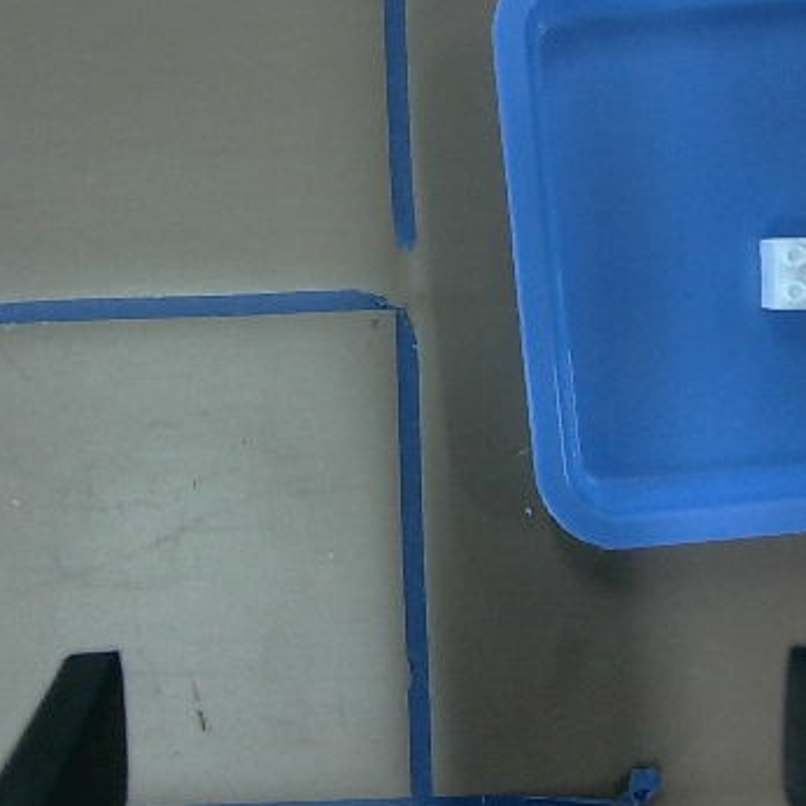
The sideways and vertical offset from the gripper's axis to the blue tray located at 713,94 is 14.3 cm to the right and 10.2 cm up.
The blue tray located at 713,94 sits 40.1 cm from the gripper's fingertips.
